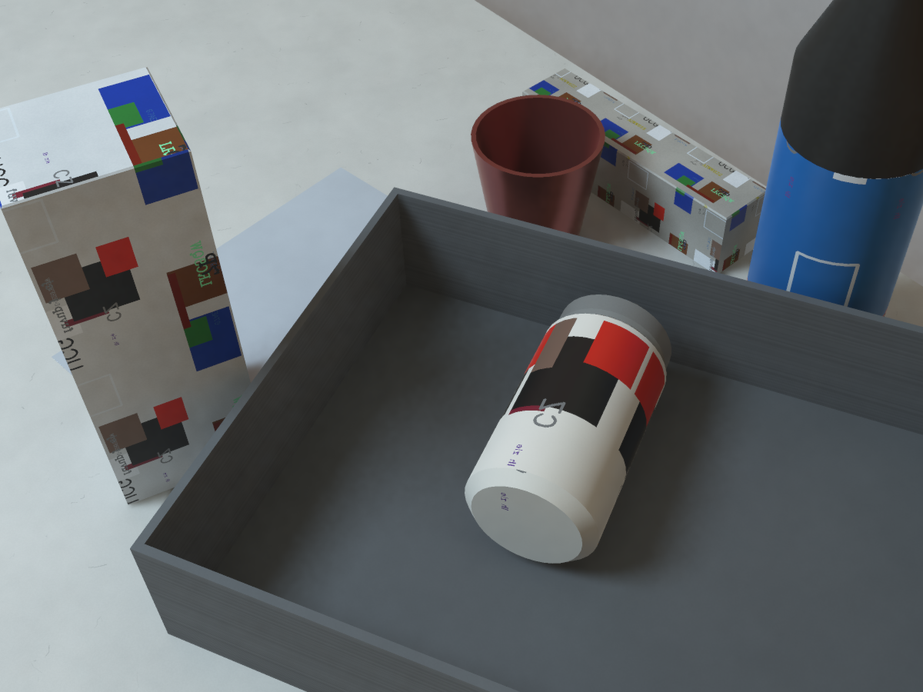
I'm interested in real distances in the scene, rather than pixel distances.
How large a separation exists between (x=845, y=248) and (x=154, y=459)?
0.36 m

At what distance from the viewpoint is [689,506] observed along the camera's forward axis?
0.59 m

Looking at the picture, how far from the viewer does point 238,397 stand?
23.11 inches

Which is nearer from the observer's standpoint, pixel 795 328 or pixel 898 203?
pixel 898 203

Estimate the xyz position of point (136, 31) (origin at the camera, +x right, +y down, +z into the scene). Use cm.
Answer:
(-25.7, -24.9, 91.4)

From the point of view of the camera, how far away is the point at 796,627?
0.54 meters

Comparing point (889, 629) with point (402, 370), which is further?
point (402, 370)

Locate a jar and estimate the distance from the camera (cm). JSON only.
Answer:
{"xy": [571, 430], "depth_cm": 54.0}

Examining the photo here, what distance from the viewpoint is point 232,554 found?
0.58 m

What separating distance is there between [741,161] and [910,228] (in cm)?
57.9

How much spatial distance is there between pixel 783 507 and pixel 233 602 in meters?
0.28

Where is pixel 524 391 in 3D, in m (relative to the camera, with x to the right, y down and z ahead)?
(0.031, 0.023, 0.568)

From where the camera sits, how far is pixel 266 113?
2.738ft

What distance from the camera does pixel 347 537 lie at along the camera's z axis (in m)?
0.58

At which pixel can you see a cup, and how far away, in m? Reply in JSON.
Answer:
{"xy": [538, 149], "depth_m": 0.729}

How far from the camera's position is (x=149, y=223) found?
0.49 m

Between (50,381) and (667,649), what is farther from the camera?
(50,381)

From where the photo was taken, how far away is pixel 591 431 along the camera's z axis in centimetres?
54.4

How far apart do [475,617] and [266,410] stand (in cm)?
14.4
